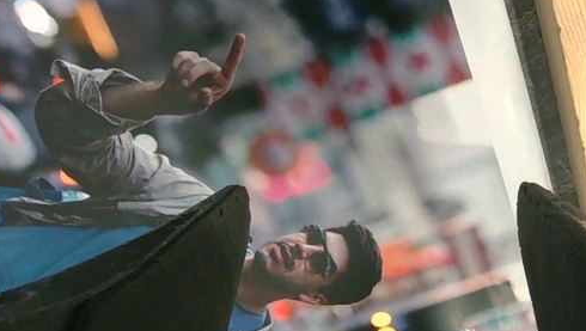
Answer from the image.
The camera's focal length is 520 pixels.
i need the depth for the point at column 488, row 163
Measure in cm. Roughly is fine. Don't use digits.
Eighteen centimetres
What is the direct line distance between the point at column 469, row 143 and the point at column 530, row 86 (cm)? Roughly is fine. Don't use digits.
Three centimetres
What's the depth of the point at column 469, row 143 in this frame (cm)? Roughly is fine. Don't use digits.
Eighteen centimetres
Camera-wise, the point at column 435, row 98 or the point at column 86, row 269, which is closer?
The point at column 86, row 269
